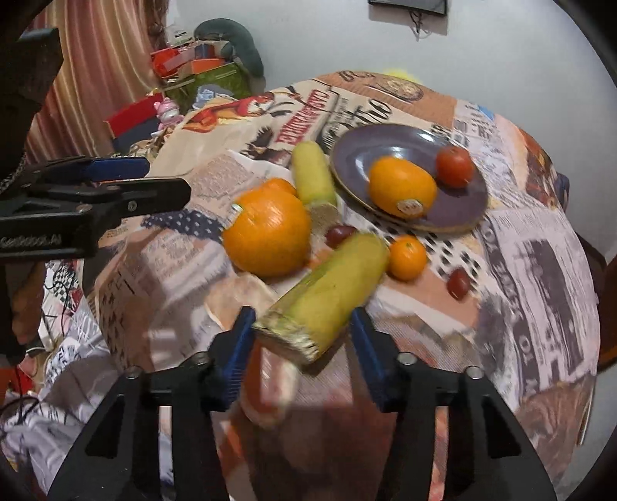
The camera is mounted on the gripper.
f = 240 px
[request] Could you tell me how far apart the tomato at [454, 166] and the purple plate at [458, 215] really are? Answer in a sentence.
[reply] It comes to 0.056 m.
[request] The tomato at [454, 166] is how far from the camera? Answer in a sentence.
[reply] The tomato at [454, 166] sits about 0.202 m away.
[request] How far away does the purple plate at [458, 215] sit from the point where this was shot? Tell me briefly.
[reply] Roughly 0.195 m.
